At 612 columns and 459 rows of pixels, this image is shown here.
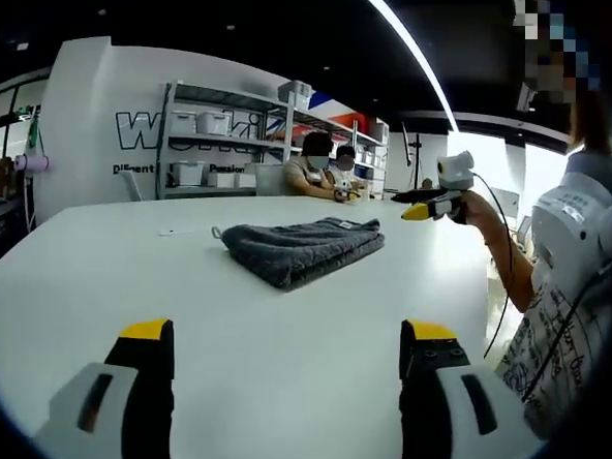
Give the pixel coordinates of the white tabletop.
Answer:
(95,275)

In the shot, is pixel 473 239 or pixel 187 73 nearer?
pixel 473 239

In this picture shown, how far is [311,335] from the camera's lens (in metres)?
0.196

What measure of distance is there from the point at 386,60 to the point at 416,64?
1.718ft

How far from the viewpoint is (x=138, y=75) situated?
1513 millimetres

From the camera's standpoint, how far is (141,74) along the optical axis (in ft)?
5.046

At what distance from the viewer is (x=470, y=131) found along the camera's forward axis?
4.220 m

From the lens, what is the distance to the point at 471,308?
23.4 cm

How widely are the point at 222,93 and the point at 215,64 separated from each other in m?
0.832

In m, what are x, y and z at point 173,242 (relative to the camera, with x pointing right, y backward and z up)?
(-0.269, -0.386, -0.028)

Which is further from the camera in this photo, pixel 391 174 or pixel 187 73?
pixel 391 174

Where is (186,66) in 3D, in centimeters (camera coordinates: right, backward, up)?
(-153.9, -194.3, 213.3)

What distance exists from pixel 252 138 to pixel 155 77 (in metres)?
1.756

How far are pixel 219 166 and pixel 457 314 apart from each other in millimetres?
3043

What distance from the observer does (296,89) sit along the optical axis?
2.668 meters

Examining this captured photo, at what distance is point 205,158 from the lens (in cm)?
256.3

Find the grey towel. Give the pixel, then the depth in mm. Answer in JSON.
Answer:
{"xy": [302, 247], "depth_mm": 333}

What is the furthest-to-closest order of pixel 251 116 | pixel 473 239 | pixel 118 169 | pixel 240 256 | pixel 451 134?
pixel 451 134 → pixel 251 116 → pixel 118 169 → pixel 473 239 → pixel 240 256

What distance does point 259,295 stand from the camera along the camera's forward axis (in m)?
0.259
